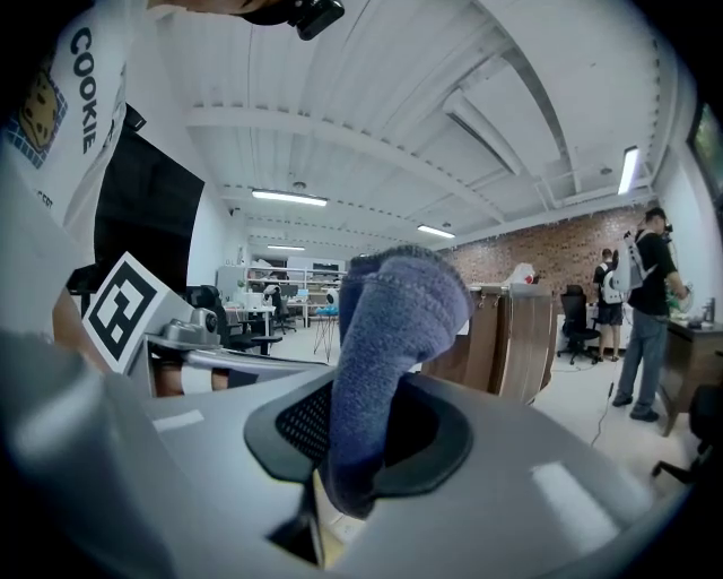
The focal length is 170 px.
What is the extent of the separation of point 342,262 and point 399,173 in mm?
3379

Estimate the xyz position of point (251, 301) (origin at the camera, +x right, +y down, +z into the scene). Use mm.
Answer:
(-1709, 269, 2302)

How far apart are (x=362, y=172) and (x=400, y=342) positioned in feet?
9.361

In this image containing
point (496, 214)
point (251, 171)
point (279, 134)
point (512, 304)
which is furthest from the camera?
point (496, 214)

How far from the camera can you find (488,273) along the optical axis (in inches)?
139.28

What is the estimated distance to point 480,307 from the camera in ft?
2.309

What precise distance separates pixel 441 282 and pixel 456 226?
4915 mm

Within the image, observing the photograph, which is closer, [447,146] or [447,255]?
[447,146]

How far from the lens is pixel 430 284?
0.222ft

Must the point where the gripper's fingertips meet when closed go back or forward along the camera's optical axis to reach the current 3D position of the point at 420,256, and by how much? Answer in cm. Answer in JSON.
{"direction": "back", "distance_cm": 3.3}

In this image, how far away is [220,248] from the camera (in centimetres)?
269.4

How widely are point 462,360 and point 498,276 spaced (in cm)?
371.4

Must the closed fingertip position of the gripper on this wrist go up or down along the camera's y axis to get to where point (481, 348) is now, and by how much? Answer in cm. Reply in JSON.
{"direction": "down", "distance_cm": 27.1}

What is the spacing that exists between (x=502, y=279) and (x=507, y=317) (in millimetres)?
3416

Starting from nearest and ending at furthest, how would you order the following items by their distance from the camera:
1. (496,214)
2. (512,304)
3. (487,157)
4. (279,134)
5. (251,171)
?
1. (512,304)
2. (279,134)
3. (487,157)
4. (251,171)
5. (496,214)

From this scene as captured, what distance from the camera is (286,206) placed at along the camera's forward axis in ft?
10.862

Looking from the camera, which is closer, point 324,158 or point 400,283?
point 400,283

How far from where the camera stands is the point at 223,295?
7.964 ft

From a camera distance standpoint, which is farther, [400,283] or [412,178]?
[412,178]

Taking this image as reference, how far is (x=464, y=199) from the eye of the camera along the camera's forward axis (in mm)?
2582

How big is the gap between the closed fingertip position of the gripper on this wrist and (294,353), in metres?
2.946

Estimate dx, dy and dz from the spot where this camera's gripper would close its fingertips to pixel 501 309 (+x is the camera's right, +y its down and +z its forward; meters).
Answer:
(0.746, 0.085, 0.662)

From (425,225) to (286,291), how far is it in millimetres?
3982

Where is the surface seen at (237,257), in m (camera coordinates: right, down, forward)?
(-2.812, -0.588, 3.265)

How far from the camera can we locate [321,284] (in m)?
4.789

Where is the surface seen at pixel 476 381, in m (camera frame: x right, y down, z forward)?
(0.573, 0.501, 0.707)

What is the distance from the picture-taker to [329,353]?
2608 millimetres
